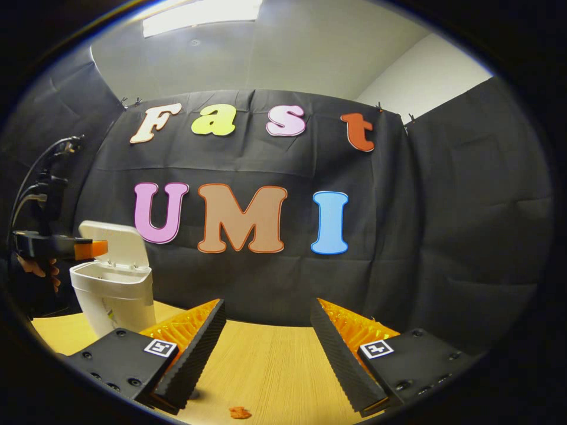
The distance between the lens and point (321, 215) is 0.739 meters.
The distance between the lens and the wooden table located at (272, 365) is 0.354 meters.
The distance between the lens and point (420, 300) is 0.636 meters.
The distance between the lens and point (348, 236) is 0.728 meters.
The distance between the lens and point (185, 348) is 0.063 meters.
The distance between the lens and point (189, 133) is 0.813 meters.
